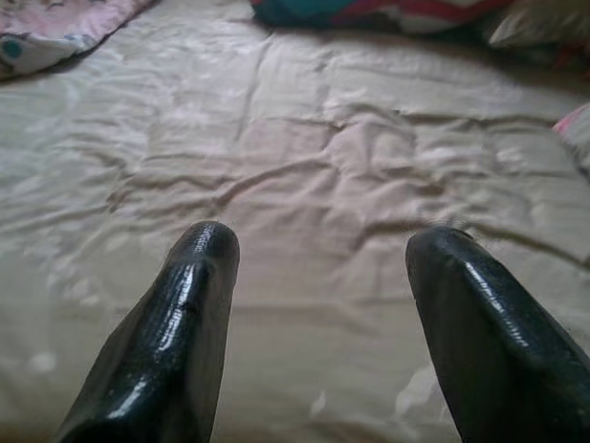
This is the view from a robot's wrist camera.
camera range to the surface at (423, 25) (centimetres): 99.0
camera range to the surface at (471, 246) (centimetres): 8.2
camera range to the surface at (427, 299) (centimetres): 9.2
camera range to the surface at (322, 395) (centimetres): 31.2
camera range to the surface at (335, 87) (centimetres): 77.3
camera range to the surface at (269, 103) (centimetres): 69.6
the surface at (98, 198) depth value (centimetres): 46.5
